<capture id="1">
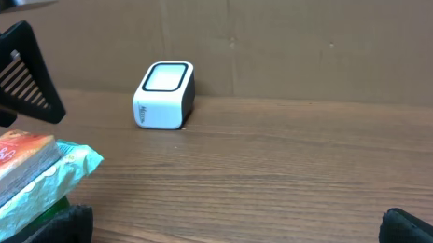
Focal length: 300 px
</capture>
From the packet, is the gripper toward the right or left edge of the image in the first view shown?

right

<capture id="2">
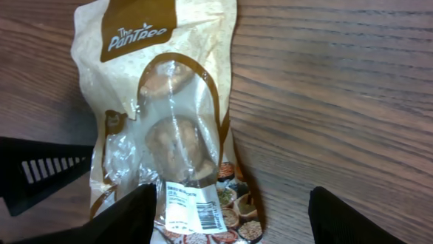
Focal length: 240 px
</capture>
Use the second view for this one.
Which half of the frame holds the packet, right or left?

left

